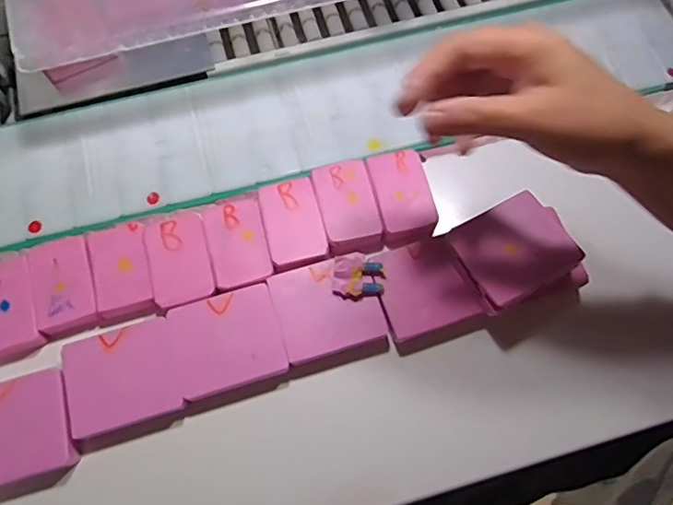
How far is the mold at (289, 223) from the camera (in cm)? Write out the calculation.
Edge pixels: (282, 181), (304, 264)
True span ≈ 6.8 cm
Apparent span = sqrt((304 - 282)^2 + (264 - 181)^2) = 86 px
Focal length ≈ 530 px
Distance = focal length * true span / apparent span = 530 * 6.8 / 86 = 41.9 cm
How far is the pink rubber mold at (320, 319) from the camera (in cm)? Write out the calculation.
Edge pixels: (281, 331), (379, 302)
True span ≈ 7.7 cm
Apparent span = sqrt((379 - 281)^2 + (331 - 302)^2) = 102 px
Distance = focal length * true span / apparent span = 530 * 7.7 / 102 = 40.0 cm
